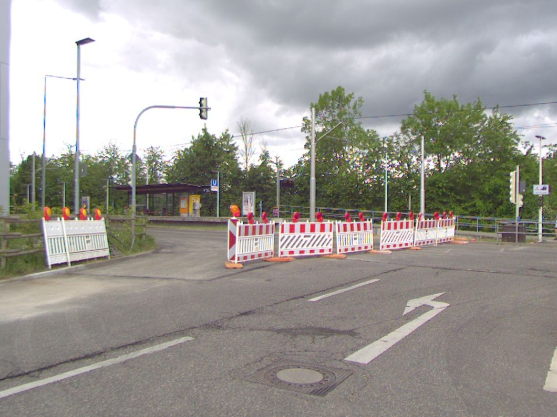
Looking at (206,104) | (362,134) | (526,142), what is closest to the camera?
(206,104)

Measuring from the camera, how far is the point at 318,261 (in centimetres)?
1351

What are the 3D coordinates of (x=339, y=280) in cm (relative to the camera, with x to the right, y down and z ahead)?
(120, 137, 1020)

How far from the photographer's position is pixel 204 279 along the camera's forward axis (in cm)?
1004

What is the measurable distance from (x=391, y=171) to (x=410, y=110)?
5306mm

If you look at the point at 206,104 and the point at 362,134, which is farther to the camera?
the point at 362,134

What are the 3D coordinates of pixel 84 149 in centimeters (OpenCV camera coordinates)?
(-3000, -872, 7927)

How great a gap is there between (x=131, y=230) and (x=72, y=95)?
14.8ft

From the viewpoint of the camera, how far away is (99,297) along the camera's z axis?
7.92 meters

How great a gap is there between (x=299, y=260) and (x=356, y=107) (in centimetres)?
3686

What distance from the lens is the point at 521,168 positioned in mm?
40707

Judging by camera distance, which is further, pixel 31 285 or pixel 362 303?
pixel 31 285

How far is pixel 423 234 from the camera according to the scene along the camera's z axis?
20163mm

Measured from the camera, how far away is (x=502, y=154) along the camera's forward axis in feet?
135

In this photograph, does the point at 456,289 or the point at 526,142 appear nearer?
the point at 456,289

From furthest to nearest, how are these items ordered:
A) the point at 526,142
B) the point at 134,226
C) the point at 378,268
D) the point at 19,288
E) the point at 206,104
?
the point at 526,142
the point at 206,104
the point at 134,226
the point at 378,268
the point at 19,288

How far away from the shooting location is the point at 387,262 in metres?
13.6

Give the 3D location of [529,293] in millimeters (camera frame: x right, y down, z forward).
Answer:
(4236, 1393, 8847)

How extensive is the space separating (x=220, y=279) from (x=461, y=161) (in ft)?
108

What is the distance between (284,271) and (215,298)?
11.3 feet

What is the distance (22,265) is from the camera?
33.6 feet

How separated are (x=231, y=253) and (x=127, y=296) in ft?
16.9

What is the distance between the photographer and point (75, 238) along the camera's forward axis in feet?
40.0
